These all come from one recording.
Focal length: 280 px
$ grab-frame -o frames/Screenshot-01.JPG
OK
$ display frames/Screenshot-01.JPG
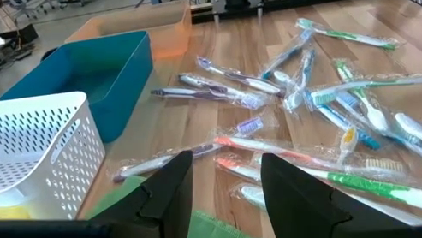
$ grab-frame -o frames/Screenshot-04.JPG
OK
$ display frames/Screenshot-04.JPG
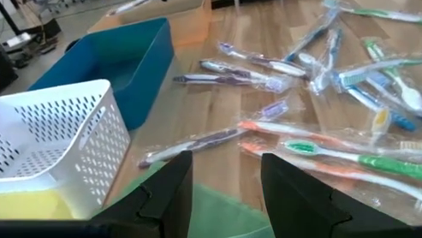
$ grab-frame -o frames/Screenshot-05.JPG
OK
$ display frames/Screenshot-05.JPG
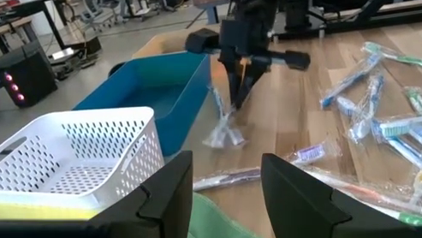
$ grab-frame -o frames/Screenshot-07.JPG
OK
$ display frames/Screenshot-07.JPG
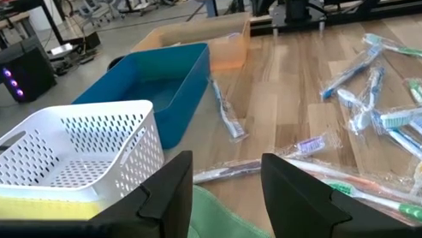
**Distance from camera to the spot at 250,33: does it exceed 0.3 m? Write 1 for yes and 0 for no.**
1

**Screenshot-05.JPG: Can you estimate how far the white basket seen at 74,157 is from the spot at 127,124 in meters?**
0.127 m.

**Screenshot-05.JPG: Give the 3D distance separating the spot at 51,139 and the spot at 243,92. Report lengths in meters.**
0.294 m.

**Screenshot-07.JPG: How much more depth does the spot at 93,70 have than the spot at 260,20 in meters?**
2.746 m.

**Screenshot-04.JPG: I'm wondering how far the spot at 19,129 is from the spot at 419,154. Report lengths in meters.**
0.468 m.

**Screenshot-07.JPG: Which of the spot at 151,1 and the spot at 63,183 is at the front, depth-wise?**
The spot at 63,183.

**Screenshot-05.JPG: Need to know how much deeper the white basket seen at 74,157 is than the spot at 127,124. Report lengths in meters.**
0.056 m.

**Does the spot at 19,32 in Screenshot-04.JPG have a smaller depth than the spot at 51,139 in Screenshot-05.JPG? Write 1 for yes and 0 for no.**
0

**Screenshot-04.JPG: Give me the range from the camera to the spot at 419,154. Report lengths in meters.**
0.237 m.

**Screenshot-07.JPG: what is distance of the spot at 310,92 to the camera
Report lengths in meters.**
0.447 m.

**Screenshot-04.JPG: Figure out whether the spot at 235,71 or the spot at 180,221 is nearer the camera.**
The spot at 180,221.

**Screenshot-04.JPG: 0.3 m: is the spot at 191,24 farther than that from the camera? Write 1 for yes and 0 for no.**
1

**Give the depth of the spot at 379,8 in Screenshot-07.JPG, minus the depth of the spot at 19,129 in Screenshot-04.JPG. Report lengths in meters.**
0.271 m.

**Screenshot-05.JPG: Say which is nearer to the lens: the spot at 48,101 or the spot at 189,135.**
The spot at 189,135.

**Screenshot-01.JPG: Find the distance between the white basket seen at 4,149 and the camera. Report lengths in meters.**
0.372 m.

